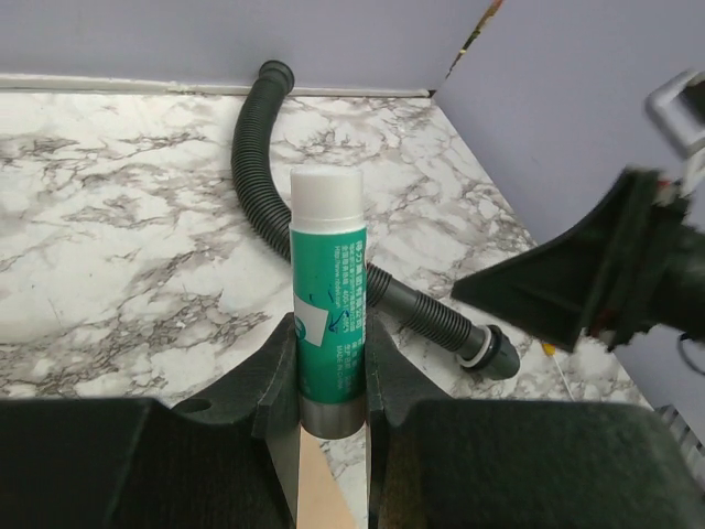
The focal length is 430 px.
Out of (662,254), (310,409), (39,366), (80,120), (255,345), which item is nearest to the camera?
(310,409)

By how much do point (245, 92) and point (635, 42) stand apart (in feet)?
1.943

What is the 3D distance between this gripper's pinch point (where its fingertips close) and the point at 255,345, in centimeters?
31.5

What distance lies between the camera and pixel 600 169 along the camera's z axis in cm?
72.5

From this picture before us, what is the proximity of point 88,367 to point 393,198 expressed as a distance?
1.517 ft

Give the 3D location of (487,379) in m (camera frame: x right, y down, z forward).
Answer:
(0.175, 0.146, 0.574)

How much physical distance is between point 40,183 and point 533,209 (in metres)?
0.770

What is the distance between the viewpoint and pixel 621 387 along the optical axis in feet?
2.331

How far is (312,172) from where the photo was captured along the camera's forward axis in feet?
0.324

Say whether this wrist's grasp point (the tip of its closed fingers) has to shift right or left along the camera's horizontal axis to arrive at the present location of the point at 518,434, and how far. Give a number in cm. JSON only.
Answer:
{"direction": "right", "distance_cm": 1.9}

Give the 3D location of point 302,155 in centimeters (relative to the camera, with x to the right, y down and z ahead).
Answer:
(-7.7, -16.3, 62.0)

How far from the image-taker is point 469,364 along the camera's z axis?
0.531m

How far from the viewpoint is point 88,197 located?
17.14 inches

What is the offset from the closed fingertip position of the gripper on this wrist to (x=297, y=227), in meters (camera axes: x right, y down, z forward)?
(-0.007, -0.029, -0.045)

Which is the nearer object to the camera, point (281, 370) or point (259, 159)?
point (281, 370)

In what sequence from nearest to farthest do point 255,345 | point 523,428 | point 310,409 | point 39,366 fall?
1. point 523,428
2. point 310,409
3. point 39,366
4. point 255,345

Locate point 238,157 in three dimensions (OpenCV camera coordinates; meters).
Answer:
(-0.140, -0.134, 0.513)

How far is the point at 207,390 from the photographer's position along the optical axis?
8.0cm

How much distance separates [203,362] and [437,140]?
610 millimetres

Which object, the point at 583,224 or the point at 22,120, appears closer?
the point at 583,224

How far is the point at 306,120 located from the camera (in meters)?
0.665

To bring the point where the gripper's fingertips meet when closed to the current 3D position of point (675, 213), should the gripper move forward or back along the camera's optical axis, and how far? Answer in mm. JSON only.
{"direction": "forward", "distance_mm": 63}

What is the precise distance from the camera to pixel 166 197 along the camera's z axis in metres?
0.480

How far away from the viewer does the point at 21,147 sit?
1.406 ft

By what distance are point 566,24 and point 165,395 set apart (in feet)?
2.651

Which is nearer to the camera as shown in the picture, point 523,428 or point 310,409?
point 523,428

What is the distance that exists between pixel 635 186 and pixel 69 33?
55.6 centimetres
